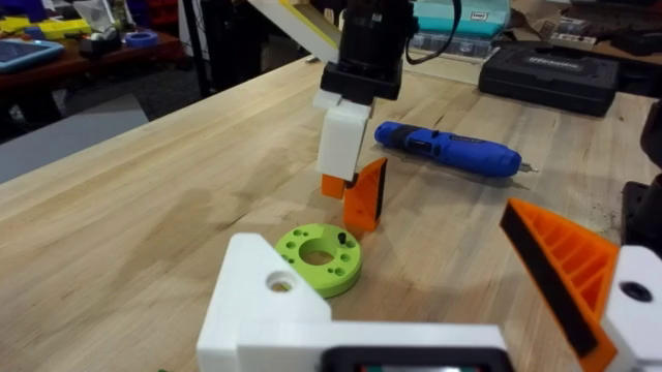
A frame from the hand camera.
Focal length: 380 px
How far off is pixel <312, 78> from pixel <249, 214>? Measure in cm. Return JSON. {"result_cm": 48.2}
Is pixel <111, 197> more than 100cm from where the picture was taken? Return JSON. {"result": false}
Depth estimate for pixel <394, 175>, please. Measure in cm. Return JSON. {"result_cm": 52.3}
Let me know the depth of pixel <312, 78>. Measure in cm. Return JSON. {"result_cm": 84.0}
Which of pixel <286, 50> or pixel <364, 55> is the shorter distance from the camera? Return JSON. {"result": "pixel <364, 55>"}
